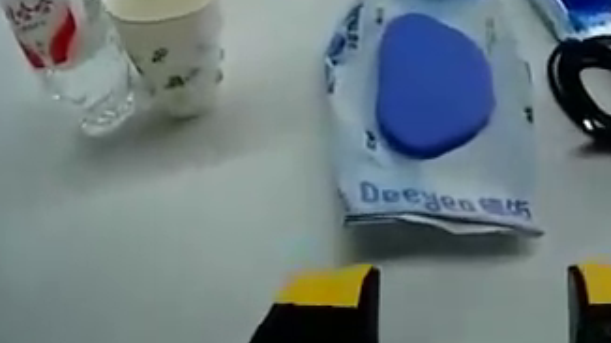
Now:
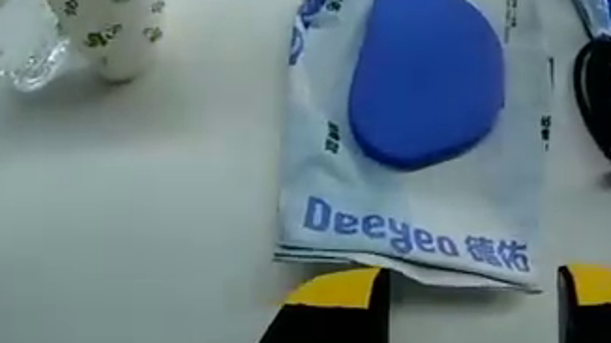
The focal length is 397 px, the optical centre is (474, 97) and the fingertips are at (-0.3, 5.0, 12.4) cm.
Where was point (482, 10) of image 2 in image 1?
[467, 33]
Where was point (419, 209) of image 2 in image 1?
[442, 182]
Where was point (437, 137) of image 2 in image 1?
[448, 132]
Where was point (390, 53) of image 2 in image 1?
[403, 75]
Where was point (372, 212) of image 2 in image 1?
[408, 187]
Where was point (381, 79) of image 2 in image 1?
[399, 95]
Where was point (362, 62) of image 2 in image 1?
[382, 85]
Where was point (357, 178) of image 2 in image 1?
[393, 166]
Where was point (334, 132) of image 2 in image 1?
[371, 136]
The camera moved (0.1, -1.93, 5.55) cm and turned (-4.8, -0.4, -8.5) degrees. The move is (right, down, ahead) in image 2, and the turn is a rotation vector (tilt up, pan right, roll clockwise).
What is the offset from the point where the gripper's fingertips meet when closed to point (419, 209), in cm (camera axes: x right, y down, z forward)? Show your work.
Match in image 1: (442, 182)
Lens distortion: small
Without the rotation = (442, 182) rotated by (4.8, 0.4, 8.5) degrees = (436, 142)
Disparity in y = 142 - 209 = -67 px
Pixels from centre = 142 - 97 = 45 px
Depth = (focal length * move down - pixels from centre * move ahead) / disparity = (397 * (-1.93) - 45 * 5.55) / (-67) = (-766.21 - 249.75) / (-67) = -1015.96 / (-67) = 15.2 cm
Right of the camera ~ -2.2 cm
Down from the camera ~ 4.5 cm
Offset = (right, down, depth) - fingertips = (-2.2, 4.5, 15.2) - (-0.3, 5.0, 12.4) = (-1.9, -0.5, 2.8) cm
Would the fingertips close on that exact spot? no
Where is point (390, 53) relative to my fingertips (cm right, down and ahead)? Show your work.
Match in image 1: (403, 75)
Lens distortion: small
Without the rotation = (403, 75) rotated by (4.8, 0.4, 8.5) degrees = (412, 31)
Disparity in x = 412 - 390 = 22 px
Pixels from centre = 412 - 474 = -62 px
Depth = (focal length * move right - pixels from centre * move ahead) / disparity = (397 * 0.1 - (-62) * 5.55) / 22 = (39.7 - (-344.1)) / 22 = 383.8 / 22 = 17.4 cm
Right of the camera = (x - centre x) * depth / focal length = (390 - 474) * 17.4 / 397 = -3.7 cm
Down from the camera = (y - centre y) * depth / focal length = (53 - 97) * 17.4 / 397 = -1.9 cm
Offset = (right, down, depth) - fingertips = (-3.7, -1.9, 17.4) - (-0.3, 5.0, 12.4) = (-3.4, -6.9, 5.0) cm
Would the fingertips close on that exact spot? no
